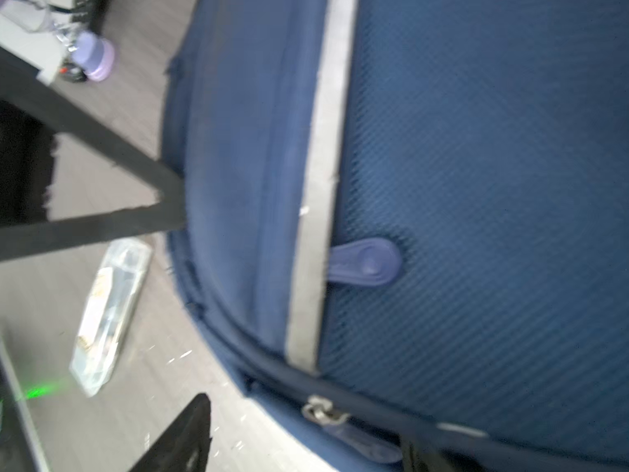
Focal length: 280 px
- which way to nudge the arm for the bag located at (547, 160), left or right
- right
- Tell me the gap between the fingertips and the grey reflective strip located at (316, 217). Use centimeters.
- ~6.0 cm
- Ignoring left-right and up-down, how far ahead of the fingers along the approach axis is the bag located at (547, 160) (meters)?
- ~0.007 m
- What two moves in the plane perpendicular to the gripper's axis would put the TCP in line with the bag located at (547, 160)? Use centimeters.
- right: 5.9 cm, up: 7.5 cm
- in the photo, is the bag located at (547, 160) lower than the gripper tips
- no
